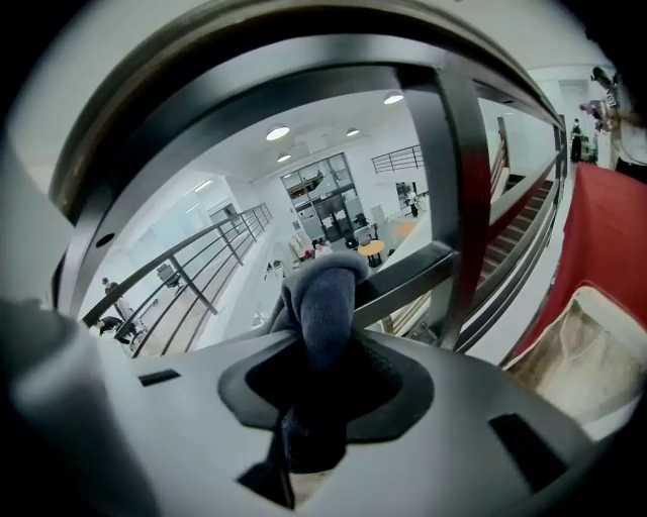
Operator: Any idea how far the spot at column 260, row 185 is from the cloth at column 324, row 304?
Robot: ~859.3 cm
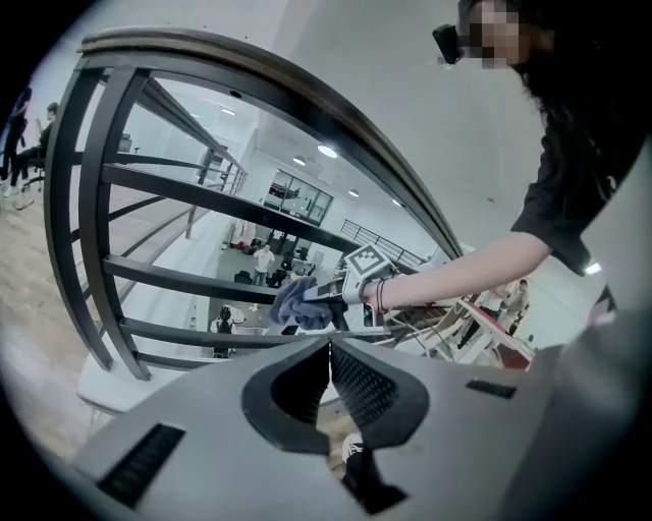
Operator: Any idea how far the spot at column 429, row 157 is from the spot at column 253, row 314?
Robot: ~636.4 cm
